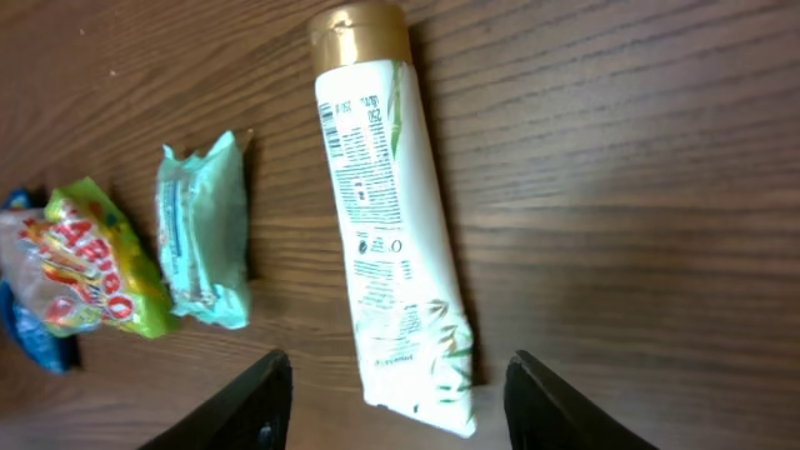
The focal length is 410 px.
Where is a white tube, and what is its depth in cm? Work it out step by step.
Position in the image: (409, 319)
Opposite edges: (340, 232), (442, 215)
Size in the image = √((442 - 340)² + (232 - 215)²) = 103 px
True size ≈ 5.2 cm
Distance = focal length × true size / size in the image = 410 × 5.2 / 103 = 20.7 cm
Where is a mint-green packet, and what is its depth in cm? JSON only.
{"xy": [201, 198], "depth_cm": 23.8}
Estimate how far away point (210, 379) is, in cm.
31.9
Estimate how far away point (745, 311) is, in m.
0.162
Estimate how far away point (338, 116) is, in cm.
18.4
